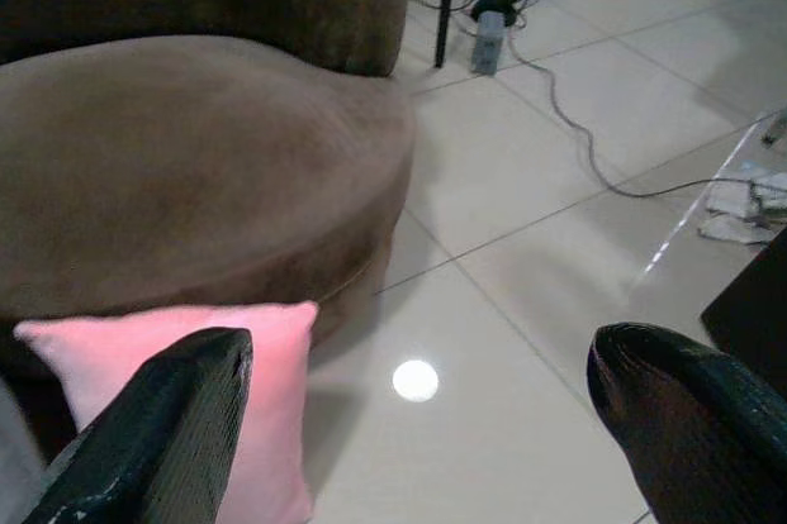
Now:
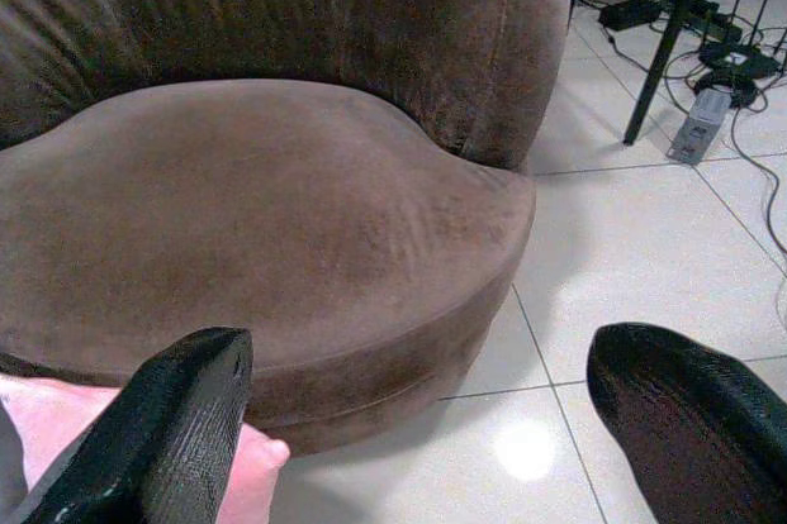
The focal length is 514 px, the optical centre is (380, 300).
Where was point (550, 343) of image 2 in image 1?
[439, 229]
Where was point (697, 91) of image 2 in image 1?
[476, 16]
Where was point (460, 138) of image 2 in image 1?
[343, 56]
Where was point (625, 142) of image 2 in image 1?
[436, 66]
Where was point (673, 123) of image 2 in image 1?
[467, 45]
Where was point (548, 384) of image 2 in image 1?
[449, 259]
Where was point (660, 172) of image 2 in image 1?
[470, 85]
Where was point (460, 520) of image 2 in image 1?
[425, 372]
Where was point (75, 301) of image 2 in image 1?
[73, 244]
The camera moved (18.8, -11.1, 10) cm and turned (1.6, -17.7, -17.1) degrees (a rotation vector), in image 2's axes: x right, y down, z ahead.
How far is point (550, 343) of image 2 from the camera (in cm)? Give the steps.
Same point in image 1: (439, 229)
Lens distortion: small
Corrected for the turn = (439, 229) rotated by (-1.6, 17.7, 17.1) degrees = (627, 285)
Parallax in x = 627 - 550 = 77 px
Pixels from centre = 627 - 380 = 247 px
Depth = (focal length × move right - pixels from centre × move ahead) / parallax = (514 × 18.8 - 247 × 10) / 77 = (9663.2 - 2470) / 77 = 7193.2 / 77 = 93.4 cm
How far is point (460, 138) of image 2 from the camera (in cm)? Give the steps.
Same point in image 1: (343, 56)
Lens distortion: small
Corrected for the turn = (343, 56) rotated by (-1.6, 17.7, 17.1) degrees = (577, 86)
Parallax in x = 577 - 460 = 117 px
Pixels from centre = 577 - 380 = 197 px
Depth = (focal length × move right - pixels from centre × move ahead) / parallax = (514 × 18.8 - 197 × 10) / 117 = (9663.2 - 1970) / 117 = 7693.2 / 117 = 65.8 cm
